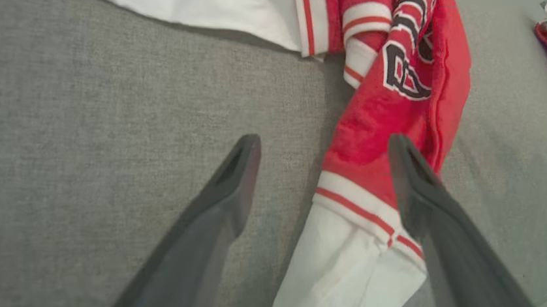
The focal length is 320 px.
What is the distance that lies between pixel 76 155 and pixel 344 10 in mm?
154

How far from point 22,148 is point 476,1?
1.473ft

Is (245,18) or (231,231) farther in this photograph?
(245,18)

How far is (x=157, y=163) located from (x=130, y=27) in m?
0.071

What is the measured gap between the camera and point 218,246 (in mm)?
77

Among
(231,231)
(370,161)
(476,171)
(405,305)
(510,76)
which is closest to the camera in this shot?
(231,231)

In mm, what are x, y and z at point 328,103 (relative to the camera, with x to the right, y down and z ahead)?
(35, -32, 201)

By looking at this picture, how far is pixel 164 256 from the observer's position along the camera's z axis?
6.8 cm

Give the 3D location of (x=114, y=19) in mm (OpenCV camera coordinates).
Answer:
(-79, -67, 162)

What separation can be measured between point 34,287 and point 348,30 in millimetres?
185

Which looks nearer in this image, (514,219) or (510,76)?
(514,219)

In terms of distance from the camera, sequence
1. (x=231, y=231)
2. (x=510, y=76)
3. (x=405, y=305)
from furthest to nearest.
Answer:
(x=510, y=76), (x=405, y=305), (x=231, y=231)

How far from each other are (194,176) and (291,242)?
2.42 inches

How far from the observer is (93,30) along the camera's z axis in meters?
0.157

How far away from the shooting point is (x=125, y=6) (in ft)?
0.538

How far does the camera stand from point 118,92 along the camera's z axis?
15.5 centimetres

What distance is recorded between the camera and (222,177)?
0.088 metres

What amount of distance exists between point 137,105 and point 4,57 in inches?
2.17

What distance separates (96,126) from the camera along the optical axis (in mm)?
149

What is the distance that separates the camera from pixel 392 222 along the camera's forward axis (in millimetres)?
146

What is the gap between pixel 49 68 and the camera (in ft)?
0.479

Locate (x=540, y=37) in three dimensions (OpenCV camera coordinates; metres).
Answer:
(0.393, -0.171, 0.408)

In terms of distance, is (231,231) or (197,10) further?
(197,10)
